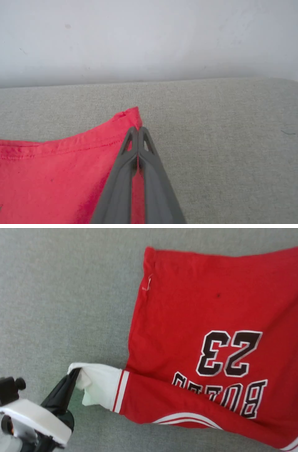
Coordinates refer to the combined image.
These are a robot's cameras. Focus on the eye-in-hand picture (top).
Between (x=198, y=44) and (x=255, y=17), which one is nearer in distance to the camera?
(x=255, y=17)

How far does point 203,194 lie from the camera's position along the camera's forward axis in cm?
18.4

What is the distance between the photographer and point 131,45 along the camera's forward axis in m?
0.29

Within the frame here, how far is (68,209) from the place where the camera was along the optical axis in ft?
0.54

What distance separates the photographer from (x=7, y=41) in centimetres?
26.7

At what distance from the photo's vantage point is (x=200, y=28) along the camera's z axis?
0.26m

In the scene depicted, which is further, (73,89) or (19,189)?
(73,89)

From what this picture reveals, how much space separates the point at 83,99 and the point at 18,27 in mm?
172

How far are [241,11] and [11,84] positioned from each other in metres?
0.55

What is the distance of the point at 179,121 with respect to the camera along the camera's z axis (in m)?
0.23

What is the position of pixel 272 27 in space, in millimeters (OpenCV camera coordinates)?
(205, -141, 258)

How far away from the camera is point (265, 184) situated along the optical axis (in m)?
0.19

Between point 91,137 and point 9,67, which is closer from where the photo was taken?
point 91,137

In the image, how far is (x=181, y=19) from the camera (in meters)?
0.24

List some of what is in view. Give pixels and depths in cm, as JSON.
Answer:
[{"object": "white wall", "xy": [139, 37], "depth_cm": 27.5}, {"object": "garment", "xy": [33, 174], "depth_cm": 18.8}]

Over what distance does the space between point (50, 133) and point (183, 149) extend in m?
0.19

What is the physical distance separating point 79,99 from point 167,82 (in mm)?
153

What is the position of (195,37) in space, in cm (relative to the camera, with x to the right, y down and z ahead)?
(8.3, -13.2, 27.9)
